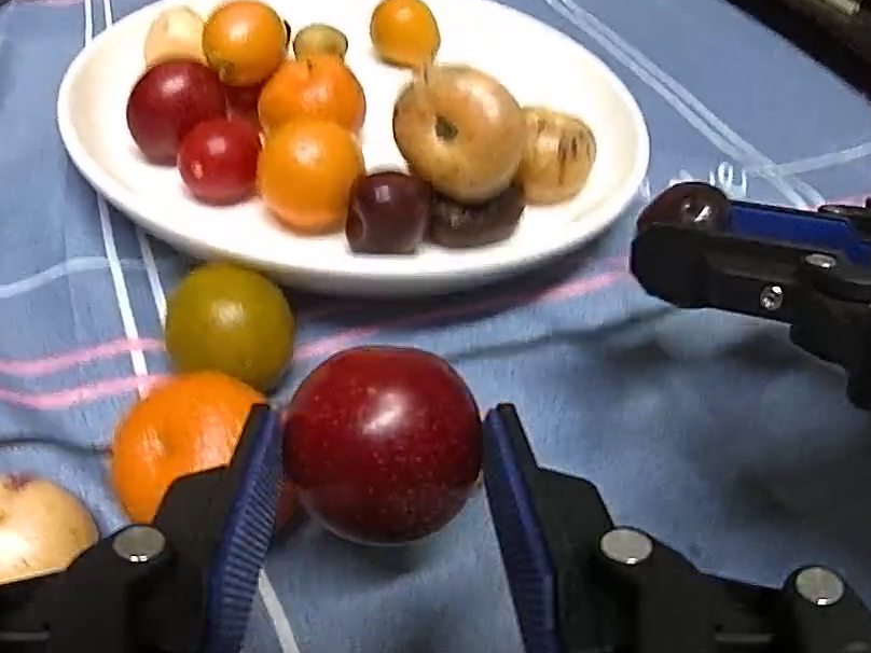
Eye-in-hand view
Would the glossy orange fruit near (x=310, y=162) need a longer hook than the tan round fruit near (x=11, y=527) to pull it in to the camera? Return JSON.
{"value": "yes"}
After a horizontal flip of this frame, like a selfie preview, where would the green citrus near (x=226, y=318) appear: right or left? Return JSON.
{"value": "right"}
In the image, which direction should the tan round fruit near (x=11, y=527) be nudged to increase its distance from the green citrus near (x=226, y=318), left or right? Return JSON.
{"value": "left"}
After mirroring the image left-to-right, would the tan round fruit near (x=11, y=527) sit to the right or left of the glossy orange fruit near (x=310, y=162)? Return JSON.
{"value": "right"}
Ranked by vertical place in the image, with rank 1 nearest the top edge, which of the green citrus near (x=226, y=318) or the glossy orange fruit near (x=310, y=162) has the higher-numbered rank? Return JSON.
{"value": "the green citrus"}
